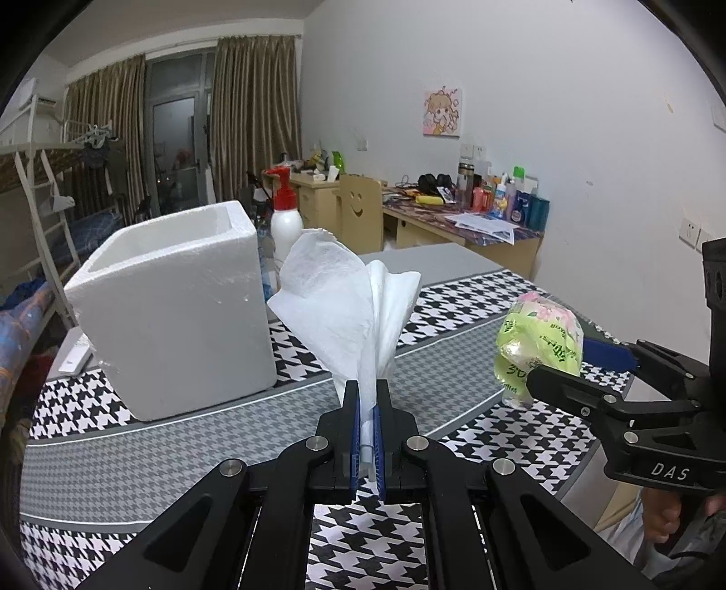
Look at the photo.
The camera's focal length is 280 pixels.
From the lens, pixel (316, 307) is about 14.3 centimeters away.
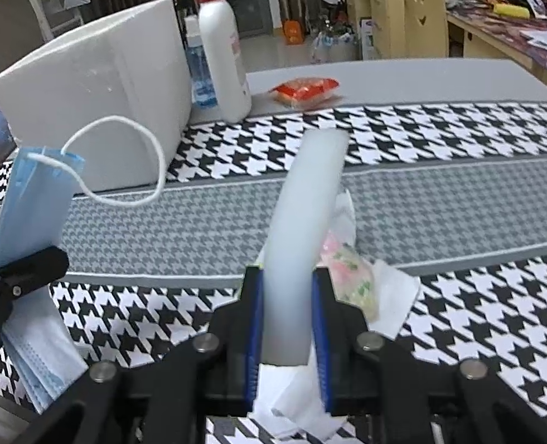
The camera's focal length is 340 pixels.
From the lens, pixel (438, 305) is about 18.7 centimeters away.
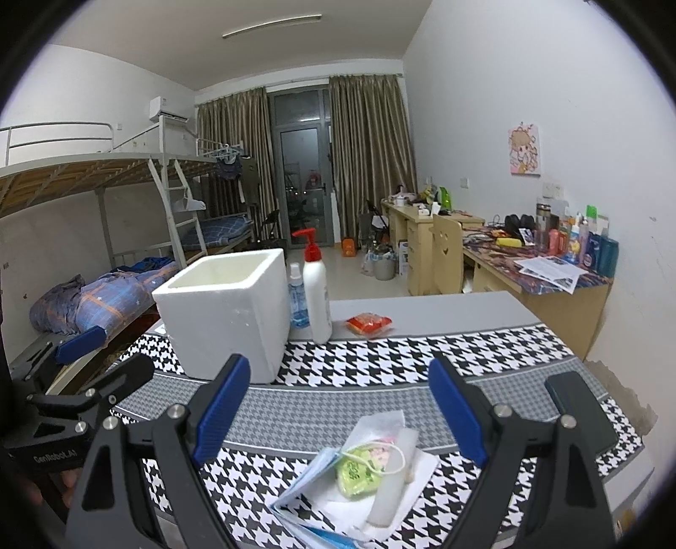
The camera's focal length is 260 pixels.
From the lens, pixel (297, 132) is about 346.9 centimeters away.
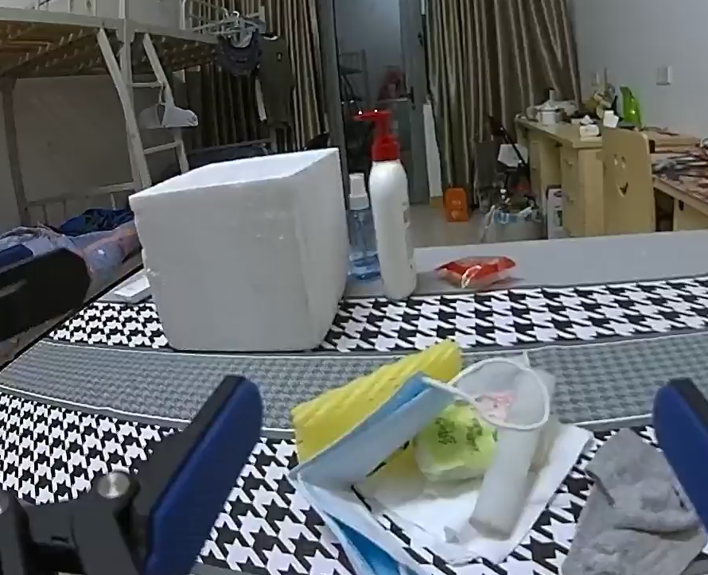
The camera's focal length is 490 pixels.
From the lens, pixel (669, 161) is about 102.7 centimeters away.
